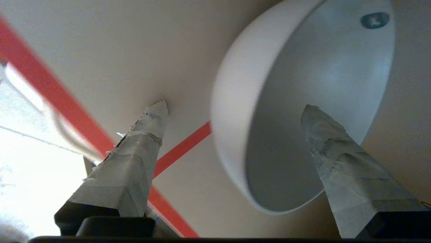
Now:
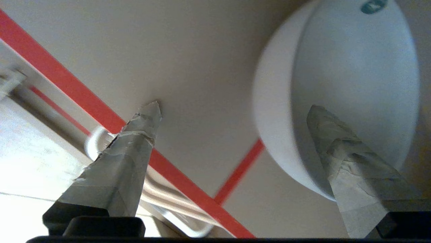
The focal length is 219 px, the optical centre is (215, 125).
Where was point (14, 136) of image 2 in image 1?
out of view
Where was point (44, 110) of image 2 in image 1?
out of view
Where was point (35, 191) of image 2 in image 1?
out of view
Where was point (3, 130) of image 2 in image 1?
out of view
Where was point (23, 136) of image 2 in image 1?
out of view
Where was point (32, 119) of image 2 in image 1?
out of view
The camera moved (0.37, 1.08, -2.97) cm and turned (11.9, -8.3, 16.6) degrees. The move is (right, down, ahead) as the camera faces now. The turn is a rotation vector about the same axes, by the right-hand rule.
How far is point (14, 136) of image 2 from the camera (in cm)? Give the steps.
In image 1: out of view, so can't triangulate
Depth by eye ≈ 47.8 cm
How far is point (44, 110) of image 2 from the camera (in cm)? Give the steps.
In image 1: out of view, so can't triangulate
Depth by eye ≈ 43.5 cm
